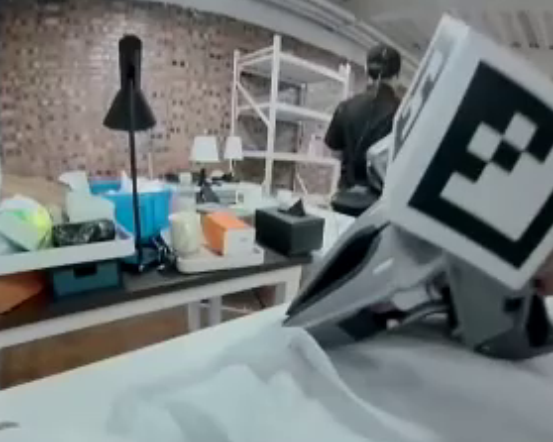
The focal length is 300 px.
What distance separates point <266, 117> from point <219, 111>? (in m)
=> 0.53
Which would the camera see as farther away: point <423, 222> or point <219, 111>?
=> point <219, 111>
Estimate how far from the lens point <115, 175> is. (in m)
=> 2.45
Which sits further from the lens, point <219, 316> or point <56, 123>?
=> point <56, 123>
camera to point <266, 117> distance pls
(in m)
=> 2.78
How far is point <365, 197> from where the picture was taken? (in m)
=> 1.52
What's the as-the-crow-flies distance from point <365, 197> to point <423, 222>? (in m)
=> 1.47
